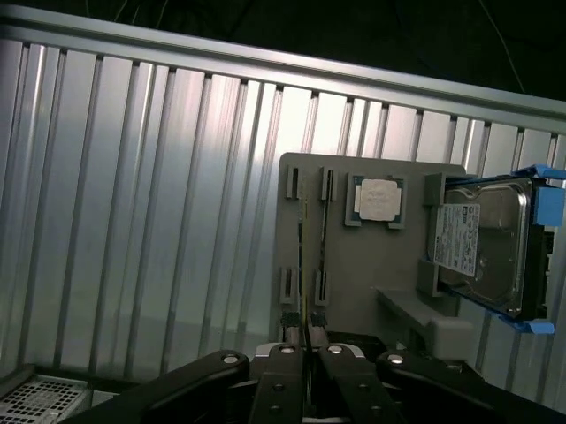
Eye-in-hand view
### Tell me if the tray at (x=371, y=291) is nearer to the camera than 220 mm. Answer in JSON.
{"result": false}

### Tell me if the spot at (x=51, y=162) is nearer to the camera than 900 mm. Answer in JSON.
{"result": true}

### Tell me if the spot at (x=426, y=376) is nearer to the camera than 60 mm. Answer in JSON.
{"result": false}

